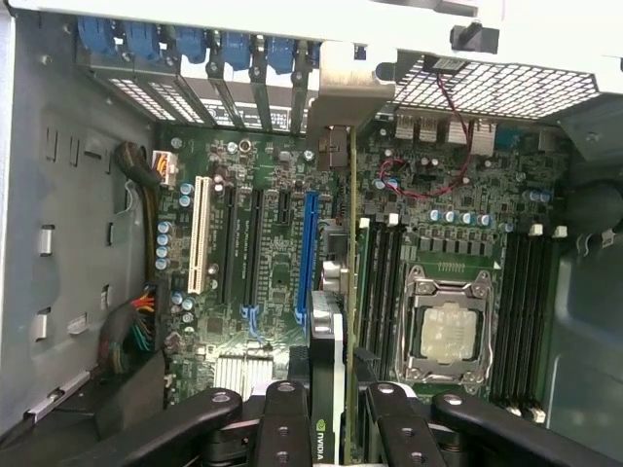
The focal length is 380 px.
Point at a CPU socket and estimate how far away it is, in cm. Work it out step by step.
Position in the image: (446, 320)
Edges: (445, 383), (448, 281)
Apparent size = sqrt((448 - 445)^2 + (383 - 281)^2) = 102 px
Actual size: about 8.2 cm
Distance from the camera = focal length * actual size / apparent size = 380 * 8.2 / 102 = 30.5 cm
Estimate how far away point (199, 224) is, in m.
0.28
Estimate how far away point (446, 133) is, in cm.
27.8
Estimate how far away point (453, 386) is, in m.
0.31
